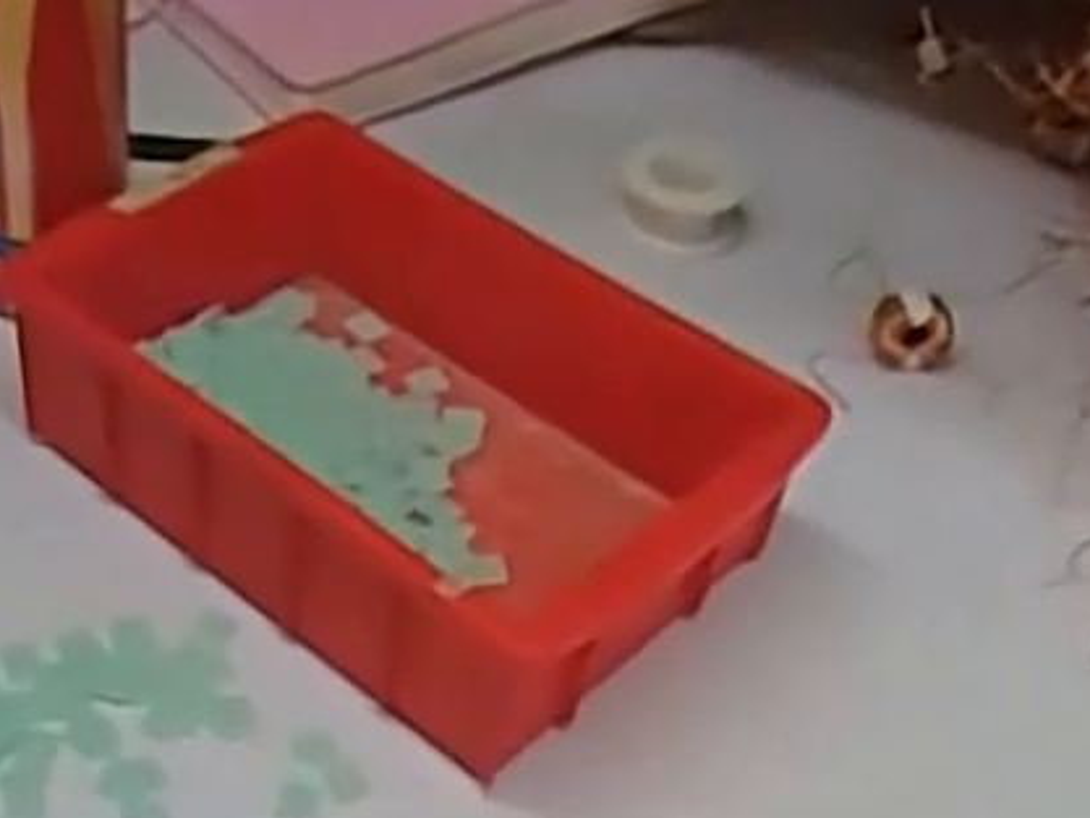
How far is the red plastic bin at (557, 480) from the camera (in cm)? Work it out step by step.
Edges: (113, 203), (668, 627)
True span: about 20.2 cm
Span in pixels = sqrt((668 - 113)^2 + (627 - 203)^2) = 698 px
Focal length: about 1790 px
Distance from the camera = focal length * true span / span in pixels = 1790 * 20.2 / 698 = 51.8 cm
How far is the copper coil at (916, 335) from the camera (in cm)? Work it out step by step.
Edges: (867, 330), (955, 330)
True span: about 2.9 cm
Span in pixels = 955 - 867 = 88 px
Distance from the camera = focal length * true span / span in pixels = 1790 * 2.9 / 88 = 59.0 cm
